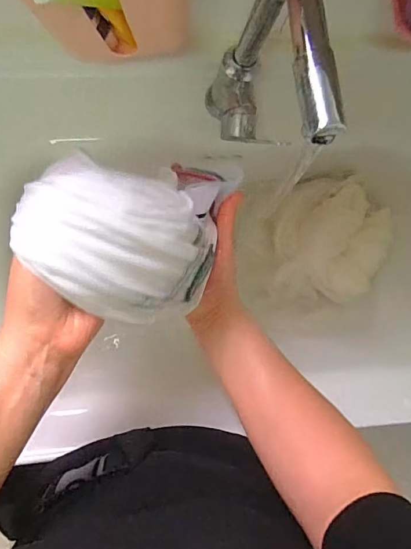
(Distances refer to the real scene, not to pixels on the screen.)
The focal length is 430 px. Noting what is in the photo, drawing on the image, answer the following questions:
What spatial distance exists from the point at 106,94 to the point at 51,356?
0.38 meters

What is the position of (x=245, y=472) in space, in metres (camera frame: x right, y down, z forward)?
(0.035, 0.176, 0.389)

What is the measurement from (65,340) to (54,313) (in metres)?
0.02

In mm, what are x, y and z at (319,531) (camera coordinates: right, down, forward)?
(88, 199, 343)

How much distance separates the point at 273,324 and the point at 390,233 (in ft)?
0.66

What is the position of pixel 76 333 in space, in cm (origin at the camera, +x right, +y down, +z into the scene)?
(-9.1, 4.2, 30.3)

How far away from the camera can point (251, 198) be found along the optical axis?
1.990 feet

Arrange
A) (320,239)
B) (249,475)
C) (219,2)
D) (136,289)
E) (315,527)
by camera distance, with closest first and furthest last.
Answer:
(136,289) < (315,527) < (249,475) < (219,2) < (320,239)

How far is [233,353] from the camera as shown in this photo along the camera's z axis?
0.41m

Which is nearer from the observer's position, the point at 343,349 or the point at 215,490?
the point at 215,490

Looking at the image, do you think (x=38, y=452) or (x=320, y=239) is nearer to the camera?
(x=38, y=452)

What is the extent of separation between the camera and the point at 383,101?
655 mm

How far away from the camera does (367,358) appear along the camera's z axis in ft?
2.00

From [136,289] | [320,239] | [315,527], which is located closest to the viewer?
[136,289]

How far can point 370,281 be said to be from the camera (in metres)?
0.61

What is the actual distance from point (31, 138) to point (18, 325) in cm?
33.8

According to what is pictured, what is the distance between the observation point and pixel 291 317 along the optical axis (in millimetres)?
625

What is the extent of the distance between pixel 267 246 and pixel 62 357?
1.249 feet

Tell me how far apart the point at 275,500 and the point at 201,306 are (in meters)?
0.18

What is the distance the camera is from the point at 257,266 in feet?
2.04

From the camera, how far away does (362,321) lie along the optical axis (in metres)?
0.62

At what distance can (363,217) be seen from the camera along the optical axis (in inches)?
22.73

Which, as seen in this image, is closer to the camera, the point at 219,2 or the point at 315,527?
the point at 315,527
